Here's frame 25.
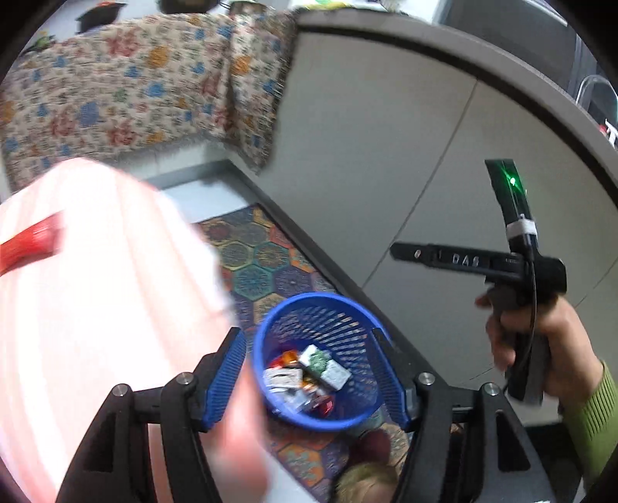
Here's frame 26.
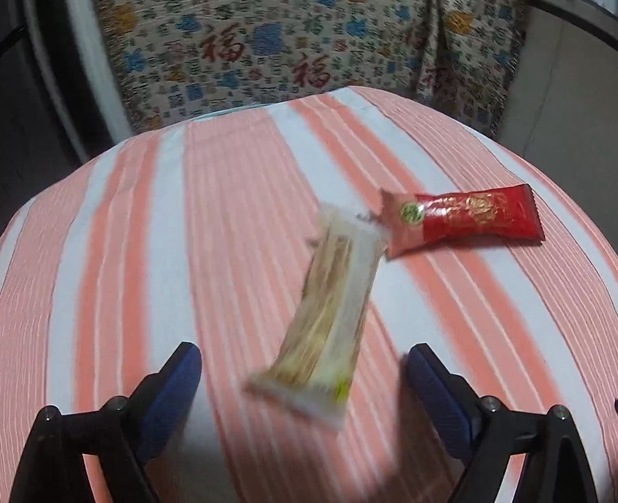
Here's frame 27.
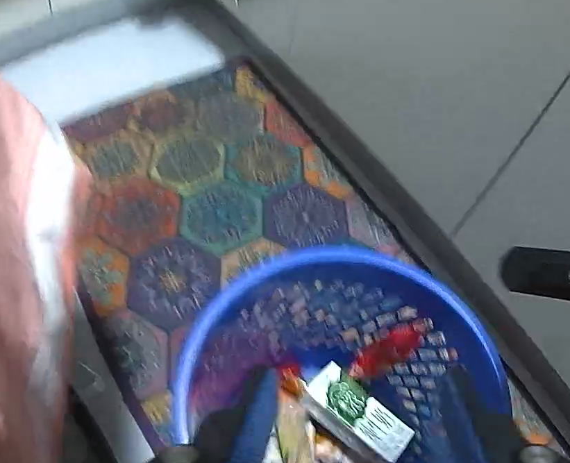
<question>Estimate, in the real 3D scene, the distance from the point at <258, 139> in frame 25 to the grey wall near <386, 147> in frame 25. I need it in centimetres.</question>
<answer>48.7 centimetres</answer>
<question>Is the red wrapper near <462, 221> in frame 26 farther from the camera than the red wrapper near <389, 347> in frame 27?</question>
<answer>Nope</answer>
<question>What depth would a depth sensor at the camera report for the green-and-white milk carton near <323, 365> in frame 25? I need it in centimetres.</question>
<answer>50.0 centimetres</answer>
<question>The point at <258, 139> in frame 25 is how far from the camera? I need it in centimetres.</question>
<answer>75.2 centimetres</answer>
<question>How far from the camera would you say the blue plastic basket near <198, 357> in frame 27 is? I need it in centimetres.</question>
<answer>29.3 centimetres</answer>
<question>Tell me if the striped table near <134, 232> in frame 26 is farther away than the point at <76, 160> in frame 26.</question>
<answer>Nope</answer>
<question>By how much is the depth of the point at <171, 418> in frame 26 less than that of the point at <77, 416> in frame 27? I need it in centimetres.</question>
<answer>37.8 centimetres</answer>
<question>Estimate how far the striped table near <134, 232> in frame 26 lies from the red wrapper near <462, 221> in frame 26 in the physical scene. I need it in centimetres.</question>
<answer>20.2 centimetres</answer>
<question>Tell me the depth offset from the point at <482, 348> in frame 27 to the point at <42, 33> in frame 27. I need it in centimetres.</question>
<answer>50.9 centimetres</answer>
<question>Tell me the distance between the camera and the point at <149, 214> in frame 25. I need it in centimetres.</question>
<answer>18.3 centimetres</answer>
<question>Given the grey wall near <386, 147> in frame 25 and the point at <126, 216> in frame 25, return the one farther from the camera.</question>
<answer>The grey wall near <386, 147> in frame 25</answer>
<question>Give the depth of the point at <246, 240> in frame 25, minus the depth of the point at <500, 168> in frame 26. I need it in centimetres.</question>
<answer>64.0 centimetres</answer>
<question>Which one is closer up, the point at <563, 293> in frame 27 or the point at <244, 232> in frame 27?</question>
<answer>The point at <563, 293> in frame 27</answer>
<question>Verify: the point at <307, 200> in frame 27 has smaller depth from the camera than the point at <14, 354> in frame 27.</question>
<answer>Nope</answer>
